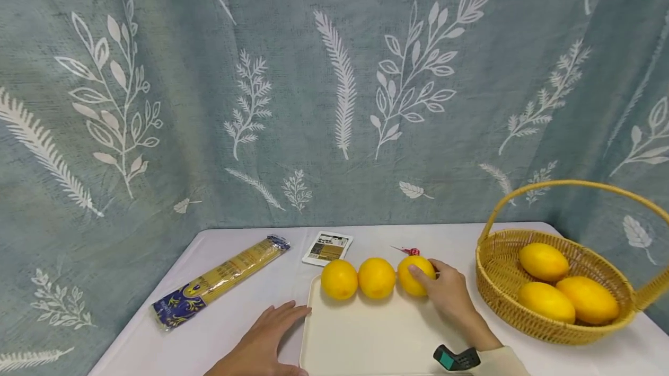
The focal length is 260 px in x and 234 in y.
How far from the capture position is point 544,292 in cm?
43.3

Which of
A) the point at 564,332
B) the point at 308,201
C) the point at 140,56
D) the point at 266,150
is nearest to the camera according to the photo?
the point at 564,332

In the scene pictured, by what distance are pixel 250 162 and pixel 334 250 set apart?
1.027ft

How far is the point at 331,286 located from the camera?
50.7cm

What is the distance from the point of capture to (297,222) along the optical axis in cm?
74.2

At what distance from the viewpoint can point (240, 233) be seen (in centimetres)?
72.7

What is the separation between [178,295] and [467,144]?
0.711 meters

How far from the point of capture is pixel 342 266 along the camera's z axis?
542 millimetres

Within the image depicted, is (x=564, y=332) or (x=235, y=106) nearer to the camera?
(x=564, y=332)

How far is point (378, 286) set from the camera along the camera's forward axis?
0.496m

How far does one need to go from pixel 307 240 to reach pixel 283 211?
11.0cm

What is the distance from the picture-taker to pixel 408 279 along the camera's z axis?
503 millimetres

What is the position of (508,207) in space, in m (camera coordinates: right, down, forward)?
(0.478, 0.059, 0.698)

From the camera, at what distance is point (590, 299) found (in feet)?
1.419

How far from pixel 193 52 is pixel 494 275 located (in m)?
0.798

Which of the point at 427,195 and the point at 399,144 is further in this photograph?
the point at 427,195

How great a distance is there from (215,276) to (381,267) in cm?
35.7

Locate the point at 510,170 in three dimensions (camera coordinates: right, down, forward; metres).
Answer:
(0.434, -0.047, 0.624)

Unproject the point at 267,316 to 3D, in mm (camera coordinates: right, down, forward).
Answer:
(-124, 266, 496)

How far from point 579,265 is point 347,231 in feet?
1.710

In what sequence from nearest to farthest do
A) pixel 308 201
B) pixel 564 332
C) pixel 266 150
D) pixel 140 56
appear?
pixel 564 332, pixel 140 56, pixel 266 150, pixel 308 201

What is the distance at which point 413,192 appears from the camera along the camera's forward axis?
26.49 inches

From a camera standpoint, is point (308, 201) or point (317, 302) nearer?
point (317, 302)
